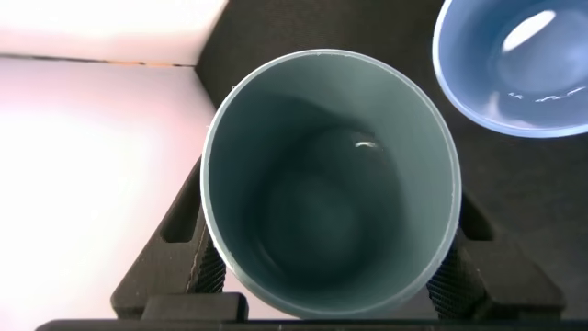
1. For point (69,59) and point (567,247), how much farther from the camera is the first?
Options: 15.6 centimetres | 8.1 centimetres
15.6 centimetres
2. Could you estimate how far point (174,159) is from the camera?
Options: 35.0 centimetres | 107.2 centimetres | 20.0 centimetres | 61.3 centimetres
35.0 centimetres
3. Is point (220,85) located more distant from the camera compared to point (571,155)?
Options: Yes | No
Yes
4. How much farther off is point (140,241) than point (449,62)?
Options: 5.2 centimetres | 3.1 centimetres | 8.8 centimetres | 14.7 centimetres
14.7 centimetres
5. Q: distance between point (571,155) and point (449,62)?
Options: 6.7 centimetres | 11.7 centimetres | 20.6 centimetres | 3.8 centimetres
11.7 centimetres
